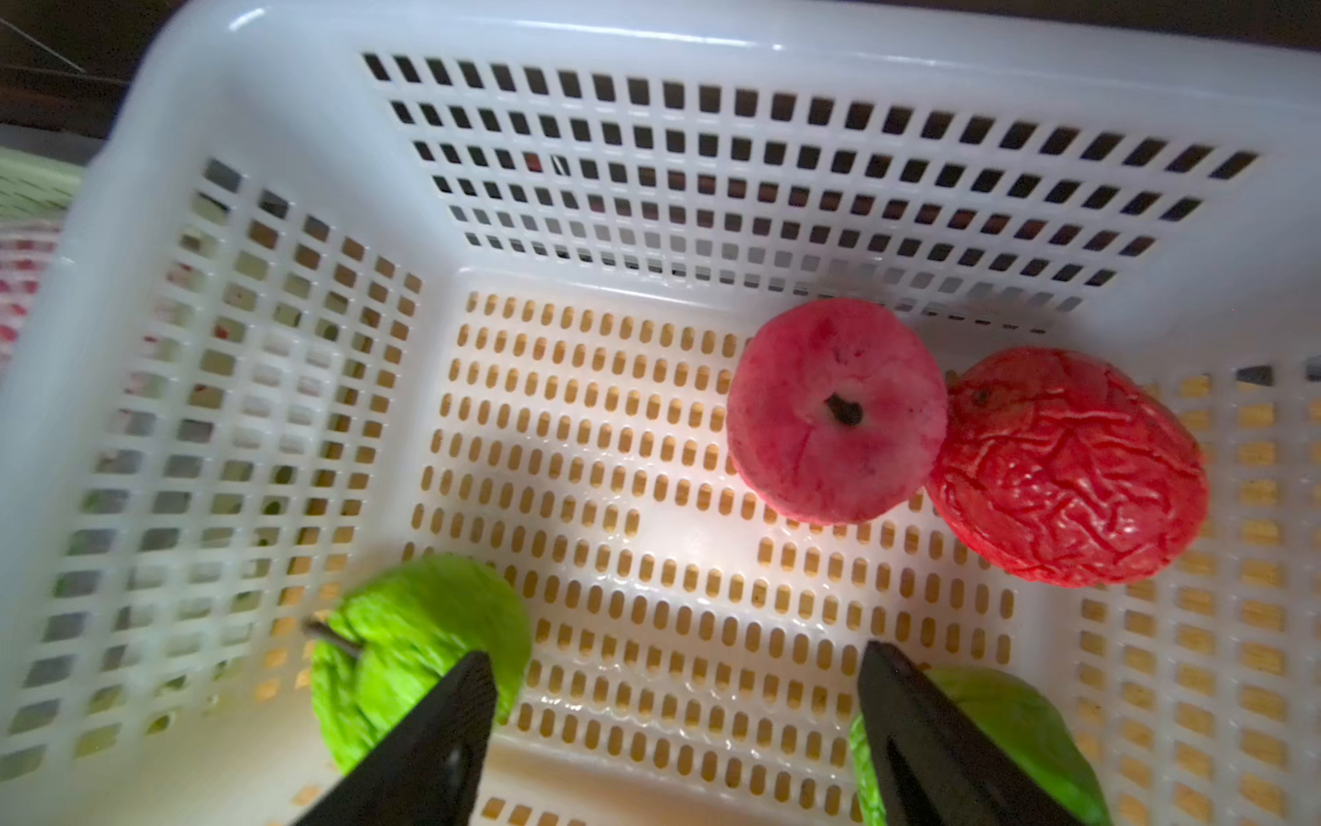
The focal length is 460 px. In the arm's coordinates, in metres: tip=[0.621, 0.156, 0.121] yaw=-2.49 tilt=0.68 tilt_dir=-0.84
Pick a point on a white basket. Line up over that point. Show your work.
White basket: at (488, 216)
Going straight down, the gripper lands at: (685, 594)
Offset right in the image ≈ -0.080 m
Offset up in the image ≈ 0.142 m
Image right, in the arm's axes = (cos(yaw), sin(yaw)) = (cos(-2.49), sin(-2.49)) = (-0.795, -0.606)
Image up, in the arm's axes = (-sin(yaw), cos(yaw)) = (0.606, -0.795)
Move = offset right · image right + offset up · image up = -0.080 · (-0.795, -0.606) + 0.142 · (0.606, -0.795) = (0.150, -0.064) m
New position = tip + move = (0.621, 0.156) + (0.150, -0.064) = (0.771, 0.092) m
Length of the move = √(0.150² + (-0.064)²) = 0.163 m
Lined up already (within 0.02 m)? 0.163 ≥ 0.02, so no
